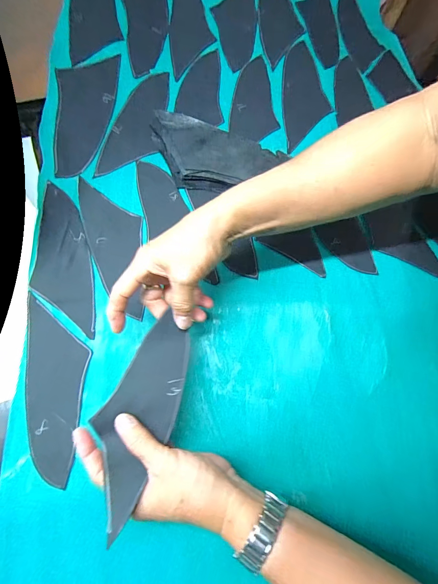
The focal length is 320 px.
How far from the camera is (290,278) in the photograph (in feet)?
1.29

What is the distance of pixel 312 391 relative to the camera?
1.200ft

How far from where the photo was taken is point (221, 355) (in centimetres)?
36.7

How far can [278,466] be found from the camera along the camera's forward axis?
337mm

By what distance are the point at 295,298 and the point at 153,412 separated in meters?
0.20

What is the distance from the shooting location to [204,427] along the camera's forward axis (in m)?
0.34

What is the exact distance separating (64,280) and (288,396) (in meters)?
0.30

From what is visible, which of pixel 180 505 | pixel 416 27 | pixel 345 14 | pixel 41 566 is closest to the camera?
pixel 180 505

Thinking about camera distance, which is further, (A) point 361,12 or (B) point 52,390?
(A) point 361,12

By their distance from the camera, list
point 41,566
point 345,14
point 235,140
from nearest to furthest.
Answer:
point 41,566 → point 235,140 → point 345,14

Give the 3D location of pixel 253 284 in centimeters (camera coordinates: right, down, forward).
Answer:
(4.3, -1.0, 39.0)

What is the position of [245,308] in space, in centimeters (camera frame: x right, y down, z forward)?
(3.2, 2.0, 38.1)

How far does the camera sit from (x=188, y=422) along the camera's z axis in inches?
13.33

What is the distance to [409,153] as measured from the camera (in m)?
0.27

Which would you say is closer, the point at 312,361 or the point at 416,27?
the point at 312,361

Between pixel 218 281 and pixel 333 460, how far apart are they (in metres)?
0.23

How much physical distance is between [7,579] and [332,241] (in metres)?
0.49

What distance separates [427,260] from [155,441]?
1.257ft

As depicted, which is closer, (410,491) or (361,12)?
(410,491)

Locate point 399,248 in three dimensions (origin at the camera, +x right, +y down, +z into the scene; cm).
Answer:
(23.2, -5.6, 41.1)

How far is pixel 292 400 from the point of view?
361 mm

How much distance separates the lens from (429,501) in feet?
1.11

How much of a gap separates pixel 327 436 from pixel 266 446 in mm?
70
